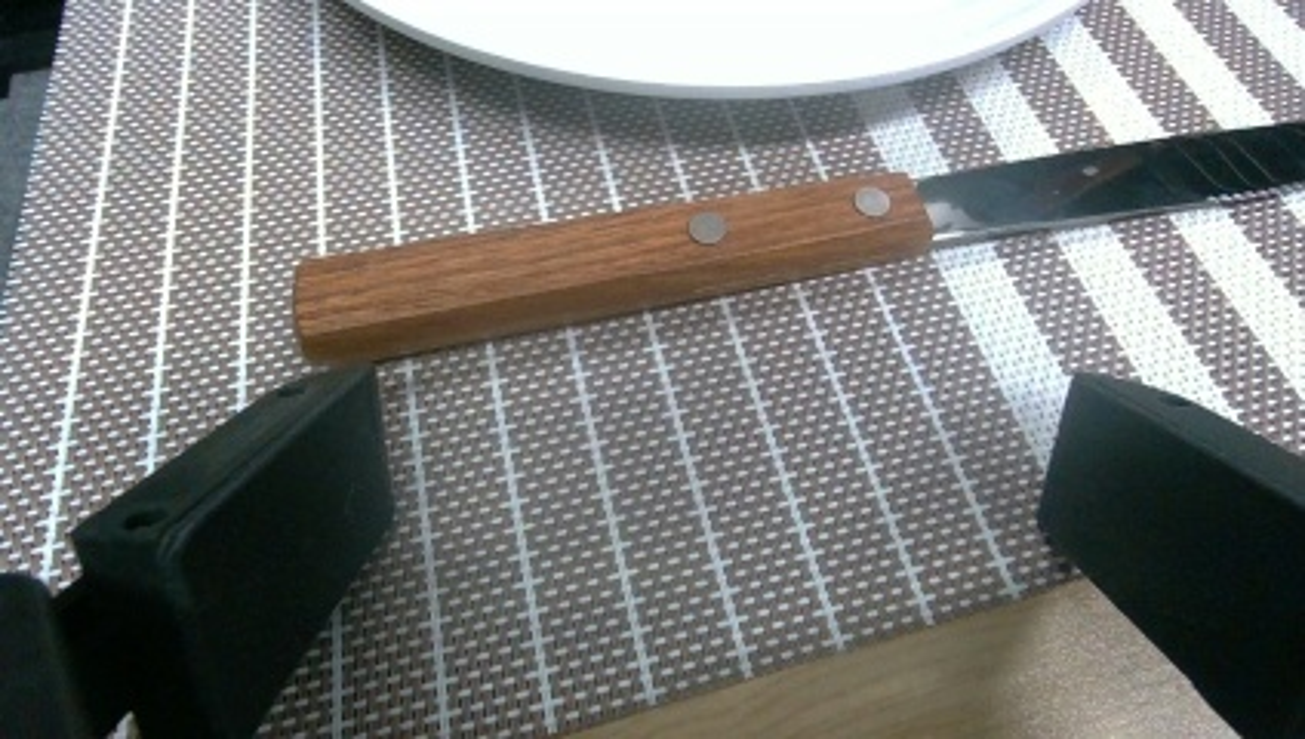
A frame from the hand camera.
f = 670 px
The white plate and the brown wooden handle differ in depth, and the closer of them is the brown wooden handle.
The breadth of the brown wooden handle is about 1.5cm.
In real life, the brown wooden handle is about 9.7cm long.
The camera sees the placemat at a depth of 9.8cm.
